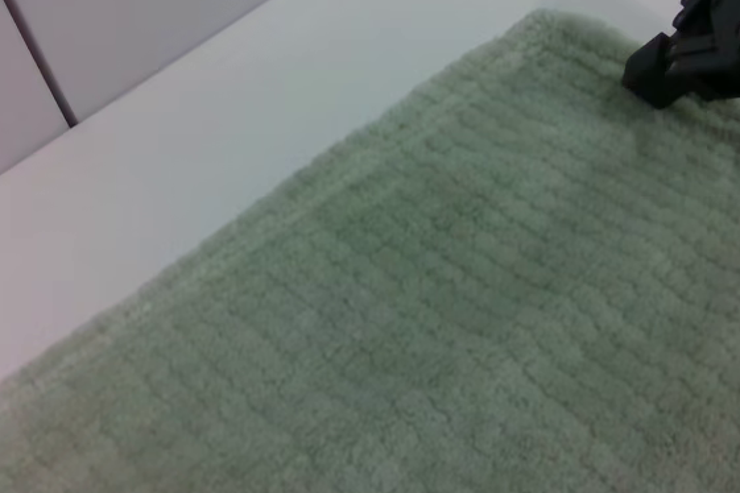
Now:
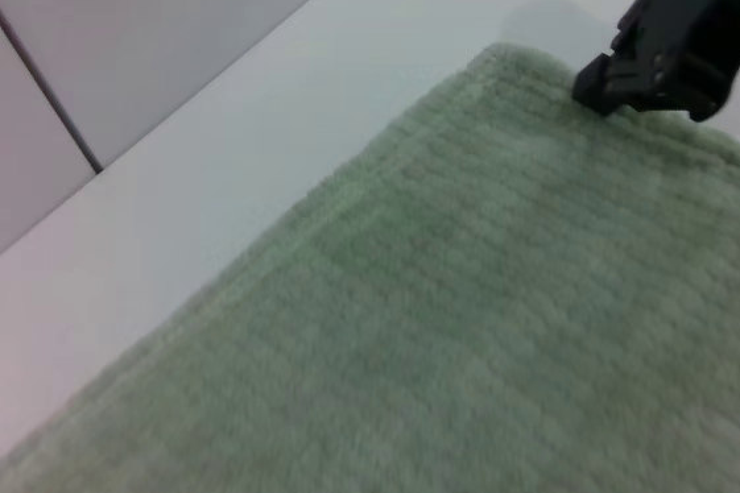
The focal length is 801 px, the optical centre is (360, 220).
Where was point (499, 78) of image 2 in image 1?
[542, 47]
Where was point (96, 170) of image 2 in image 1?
[70, 123]
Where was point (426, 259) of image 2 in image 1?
[451, 242]
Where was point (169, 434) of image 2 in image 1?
[120, 430]
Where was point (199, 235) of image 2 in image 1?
[180, 200]
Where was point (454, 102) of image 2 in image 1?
[489, 70]
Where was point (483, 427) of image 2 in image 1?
[516, 448]
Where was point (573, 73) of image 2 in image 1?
[630, 45]
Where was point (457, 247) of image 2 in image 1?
[488, 230]
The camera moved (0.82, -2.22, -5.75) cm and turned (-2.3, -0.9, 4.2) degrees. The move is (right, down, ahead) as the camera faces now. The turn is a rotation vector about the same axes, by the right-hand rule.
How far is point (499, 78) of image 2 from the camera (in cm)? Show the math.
Same point in image 1: (542, 47)
Lens distortion: small
Corrected for the turn = (542, 47) rotated by (2.3, 0.9, -4.2) degrees = (543, -1)
Parallax in y = -1 - 78 = -79 px
Pixels from centre = -1 - 220 = -221 px
Depth = (focal length × move down - pixels from centre × move ahead) / parallax = (801 × (-2.22) - (-221) × (-5.75)) / (-79) = (-1778.22 - 1270.75) / (-79) = -3048.97 / (-79) = 38.6 cm
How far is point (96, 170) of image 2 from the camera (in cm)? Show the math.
Same point in image 1: (70, 123)
Lens distortion: small
Corrected for the turn = (70, 123) rotated by (2.3, 0.9, -4.2) degrees = (75, 112)
Parallax in y = 112 - 170 = -58 px
Pixels from centre = 112 - 220 = -108 px
Depth = (focal length × move down - pixels from centre × move ahead) / parallax = (801 × (-2.22) - (-108) × (-5.75)) / (-58) = (-1778.22 - 621) / (-58) = -2399.22 / (-58) = 41.4 cm
